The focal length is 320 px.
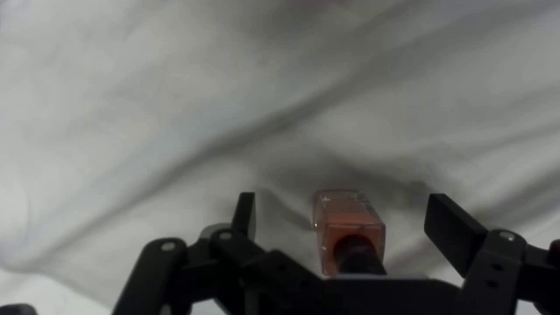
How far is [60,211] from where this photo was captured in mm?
180

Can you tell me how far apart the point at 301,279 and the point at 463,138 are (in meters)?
0.124

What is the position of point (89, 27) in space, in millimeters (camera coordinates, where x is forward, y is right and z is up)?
(156, -93, 64)

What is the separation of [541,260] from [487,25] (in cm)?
10.5

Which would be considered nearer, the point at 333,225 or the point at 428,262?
the point at 333,225

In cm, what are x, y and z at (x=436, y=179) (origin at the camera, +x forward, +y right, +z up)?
(17.0, 8.2, -1.1)

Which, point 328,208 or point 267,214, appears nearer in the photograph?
point 328,208

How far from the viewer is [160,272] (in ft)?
0.309

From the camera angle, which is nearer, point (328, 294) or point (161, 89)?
point (328, 294)

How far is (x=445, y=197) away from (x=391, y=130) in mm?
41

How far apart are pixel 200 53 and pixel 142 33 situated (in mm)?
29

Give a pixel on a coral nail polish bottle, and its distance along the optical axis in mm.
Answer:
(350, 225), 134 mm

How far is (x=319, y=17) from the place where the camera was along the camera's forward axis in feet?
0.502

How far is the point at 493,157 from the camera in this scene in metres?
0.165

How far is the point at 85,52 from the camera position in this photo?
159 millimetres

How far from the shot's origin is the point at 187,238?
183mm

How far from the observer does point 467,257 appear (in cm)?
12.7

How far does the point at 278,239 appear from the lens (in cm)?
18.2
